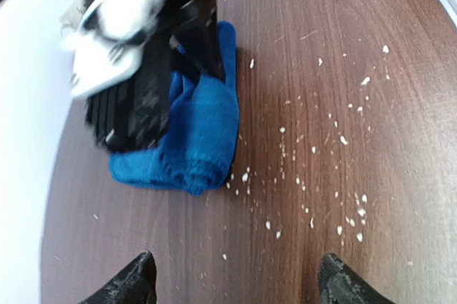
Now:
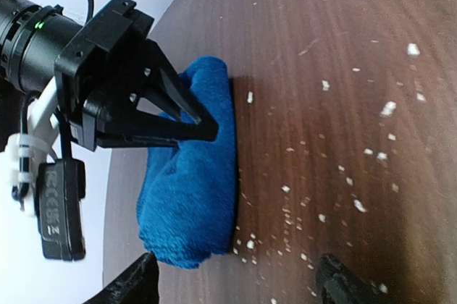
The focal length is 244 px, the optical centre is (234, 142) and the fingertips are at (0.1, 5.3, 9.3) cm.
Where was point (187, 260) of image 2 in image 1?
[201, 179]
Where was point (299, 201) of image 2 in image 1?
[294, 138]
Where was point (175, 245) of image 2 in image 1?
[200, 159]
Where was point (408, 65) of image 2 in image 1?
[382, 58]
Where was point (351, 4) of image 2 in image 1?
[346, 13]
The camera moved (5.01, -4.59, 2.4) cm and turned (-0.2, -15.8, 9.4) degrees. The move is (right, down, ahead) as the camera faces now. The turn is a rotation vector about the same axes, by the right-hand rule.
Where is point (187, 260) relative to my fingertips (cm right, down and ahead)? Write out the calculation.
Match in image 1: (201, 179)
Lens distortion: noticeable, but triangulation still works here
Corrected for the turn = (201, 179) rotated by (0.2, 15.8, -9.4) degrees = (275, 178)
Parallax in x = 275 - 187 = 88 px
Pixels from centre = 275 - 234 = 41 px
Depth = (focal length * move right - pixels from centre * move ahead) / parallax = (244 * 5.01 - 41 * 2.4) / 88 = (1222.44 - 98.4) / 88 = 1124.04 / 88 = 12.8 cm
Right of the camera ≈ -2.7 cm
Down from the camera ≈ 6.8 cm
Offset = (right, down, depth) - fingertips = (-2.7, 6.8, 12.8) - (0.1, 5.3, 9.3) = (-2.8, 1.5, 3.5) cm
Between the fingers? no
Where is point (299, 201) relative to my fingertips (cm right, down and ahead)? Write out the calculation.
Match in image 1: (294, 138)
Lens distortion: small
Corrected for the turn = (294, 138) rotated by (0.2, 15.8, -9.4) degrees = (371, 120)
Parallax in y = 120 - 201 = -81 px
Pixels from centre = 120 - 142 = -22 px
Depth = (focal length * move down - pixels from centre * move ahead) / parallax = (244 * (-4.59) - (-22) * 2.4) / (-81) = (-1119.96 - (-52.8)) / (-81) = -1067.16 / (-81) = 13.2 cm
Right of the camera ≈ 3.7 cm
Down from the camera ≈ 3.3 cm
Offset = (right, down, depth) - fingertips = (3.7, 3.3, 13.2) - (0.1, 5.3, 9.3) = (3.6, -2.0, 3.9) cm
Between the fingers? no
